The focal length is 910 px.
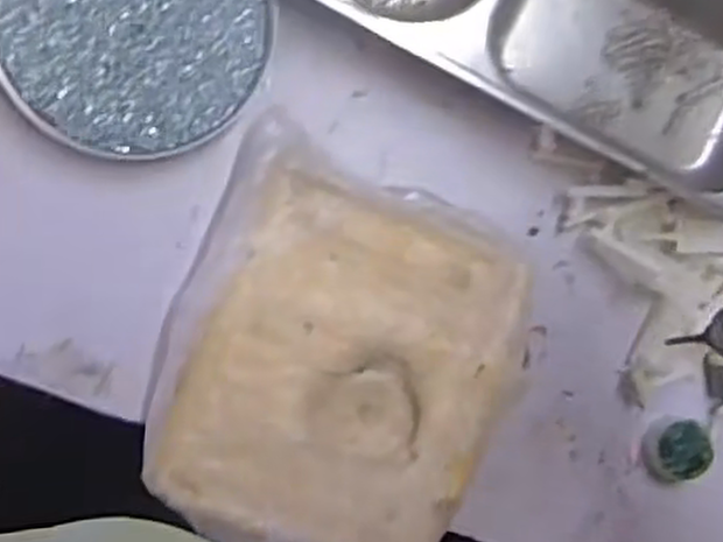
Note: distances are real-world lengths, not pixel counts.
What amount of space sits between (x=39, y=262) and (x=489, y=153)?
24.1 centimetres

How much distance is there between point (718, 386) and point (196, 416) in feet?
0.933

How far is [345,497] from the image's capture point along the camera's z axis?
45.7cm

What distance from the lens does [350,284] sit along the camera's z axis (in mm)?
454

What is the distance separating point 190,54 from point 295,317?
141mm

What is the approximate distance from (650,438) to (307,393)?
19.5 centimetres

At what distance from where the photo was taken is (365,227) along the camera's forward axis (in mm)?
454

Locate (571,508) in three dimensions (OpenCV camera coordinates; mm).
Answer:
(115, 131, 502)

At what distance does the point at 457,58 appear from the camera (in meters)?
0.462

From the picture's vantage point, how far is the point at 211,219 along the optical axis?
465 mm

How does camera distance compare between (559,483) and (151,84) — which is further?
(559,483)

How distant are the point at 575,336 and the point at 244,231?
0.192 metres

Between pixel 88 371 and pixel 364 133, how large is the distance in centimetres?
18.9

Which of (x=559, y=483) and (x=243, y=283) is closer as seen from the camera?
(x=243, y=283)

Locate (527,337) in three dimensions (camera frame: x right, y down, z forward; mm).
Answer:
(89, 36, 494)

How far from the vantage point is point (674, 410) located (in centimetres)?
50.8

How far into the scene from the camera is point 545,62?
0.488 meters

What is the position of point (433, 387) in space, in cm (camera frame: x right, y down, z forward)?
(3.6, 5.9, 46.1)

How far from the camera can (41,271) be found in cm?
45.4

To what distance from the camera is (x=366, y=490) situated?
1.507ft

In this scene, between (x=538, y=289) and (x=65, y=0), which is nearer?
(x=65, y=0)
